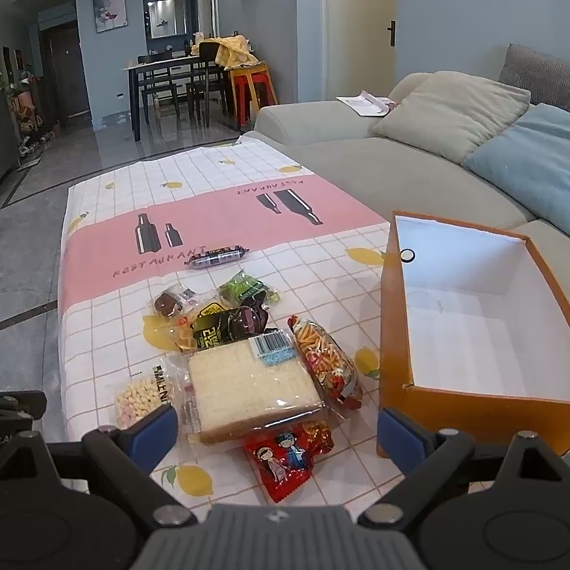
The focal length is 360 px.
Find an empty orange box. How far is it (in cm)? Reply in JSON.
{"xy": [477, 414], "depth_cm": 26.4}
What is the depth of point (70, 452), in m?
0.08
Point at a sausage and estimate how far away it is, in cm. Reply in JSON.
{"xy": [219, 255], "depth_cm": 56.4}
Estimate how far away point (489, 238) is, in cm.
44.8
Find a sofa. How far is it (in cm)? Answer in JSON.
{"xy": [405, 159], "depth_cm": 95.3}
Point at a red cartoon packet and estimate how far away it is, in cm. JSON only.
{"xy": [284, 457], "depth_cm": 31.5}
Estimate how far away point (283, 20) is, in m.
2.10
